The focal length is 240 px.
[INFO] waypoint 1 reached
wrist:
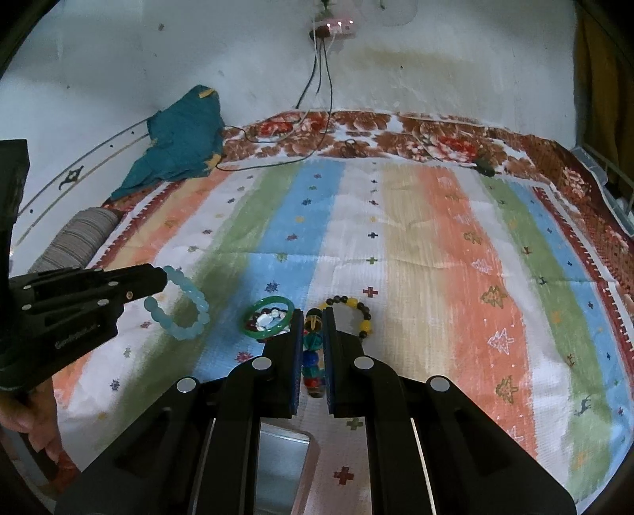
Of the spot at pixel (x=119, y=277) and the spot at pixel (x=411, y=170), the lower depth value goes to the spot at pixel (x=119, y=277).
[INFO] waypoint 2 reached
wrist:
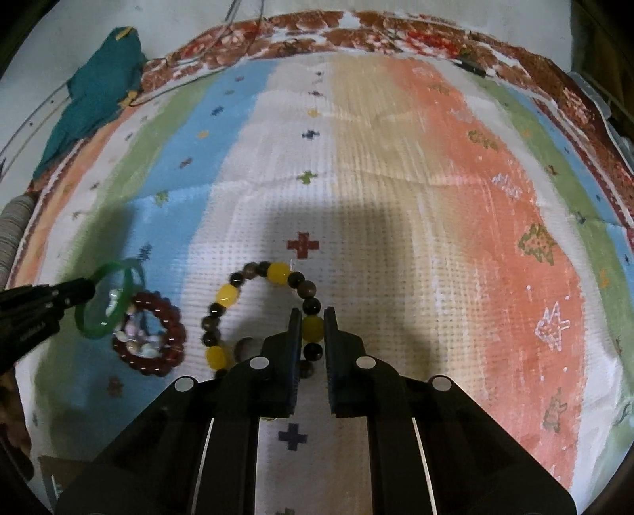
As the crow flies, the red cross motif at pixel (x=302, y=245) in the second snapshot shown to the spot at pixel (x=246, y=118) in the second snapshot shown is 19.8 centimetres.
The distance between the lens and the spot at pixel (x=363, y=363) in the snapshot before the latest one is 7.7 centimetres.
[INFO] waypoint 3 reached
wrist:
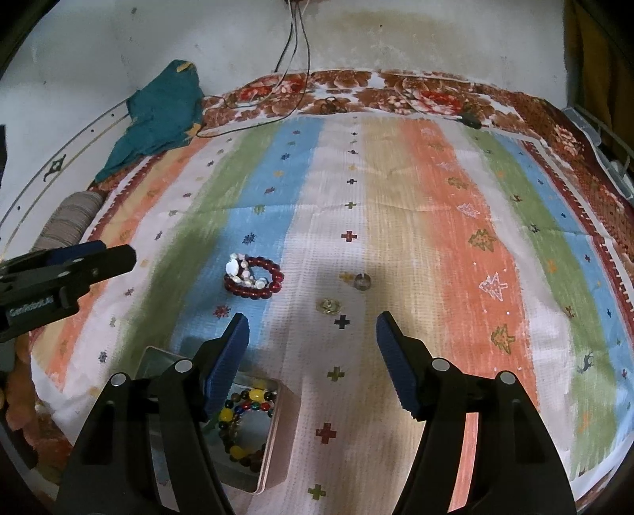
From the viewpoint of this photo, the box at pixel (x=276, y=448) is 12.8 centimetres away.
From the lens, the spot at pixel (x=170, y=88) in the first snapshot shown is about 83.7 centimetres away.
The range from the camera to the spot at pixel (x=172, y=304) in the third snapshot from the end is 33.3 centimetres.
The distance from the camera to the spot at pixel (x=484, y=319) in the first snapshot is 26.3 centimetres.
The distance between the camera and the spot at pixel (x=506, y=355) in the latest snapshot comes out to 18.6 centimetres.
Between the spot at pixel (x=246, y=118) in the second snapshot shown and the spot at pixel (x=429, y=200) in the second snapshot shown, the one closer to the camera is the spot at pixel (x=429, y=200) in the second snapshot shown.
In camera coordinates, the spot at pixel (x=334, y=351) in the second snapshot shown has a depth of 8.5 centimetres.
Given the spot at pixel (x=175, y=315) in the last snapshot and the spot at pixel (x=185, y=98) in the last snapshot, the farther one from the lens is the spot at pixel (x=185, y=98) in the last snapshot.
